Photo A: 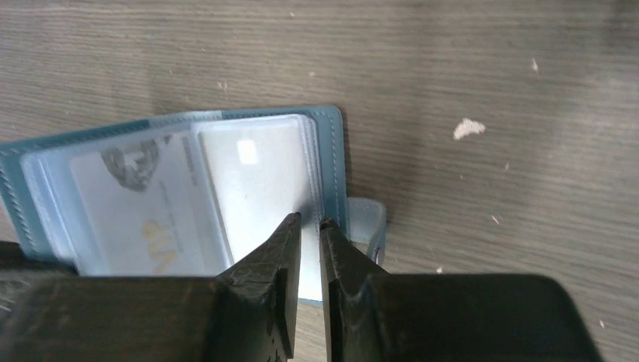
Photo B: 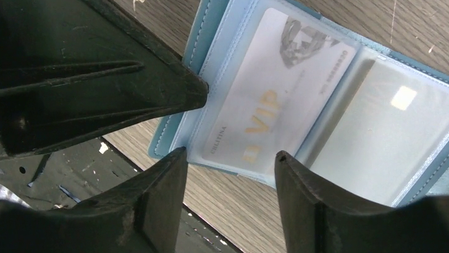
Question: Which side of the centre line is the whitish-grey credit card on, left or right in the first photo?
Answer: left

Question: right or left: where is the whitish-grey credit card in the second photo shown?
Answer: right

